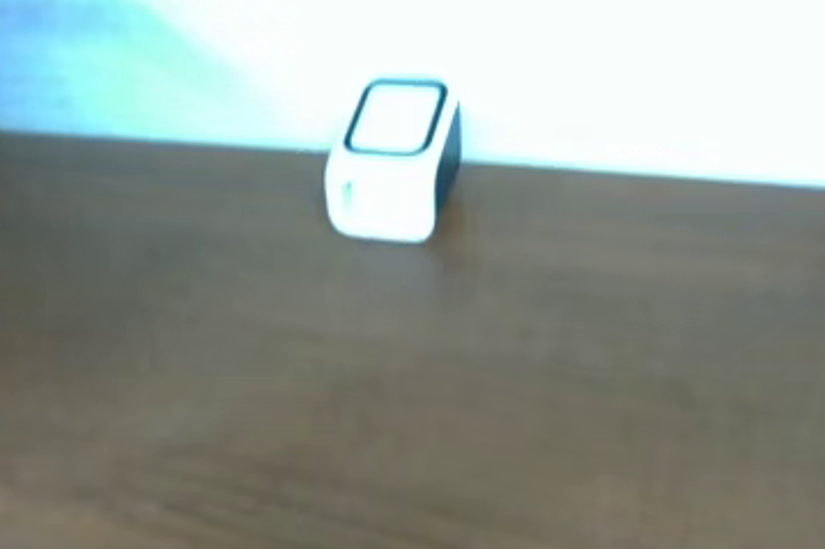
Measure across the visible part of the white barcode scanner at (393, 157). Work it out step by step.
Physical size ≈ 13.8 cm
Edges: (384, 240), (402, 78)
Apparent size = √((402 − 384)² + (240 − 78)²) = 163 px
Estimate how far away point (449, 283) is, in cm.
55.3
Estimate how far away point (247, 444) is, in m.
0.45
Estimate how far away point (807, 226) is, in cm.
57.6
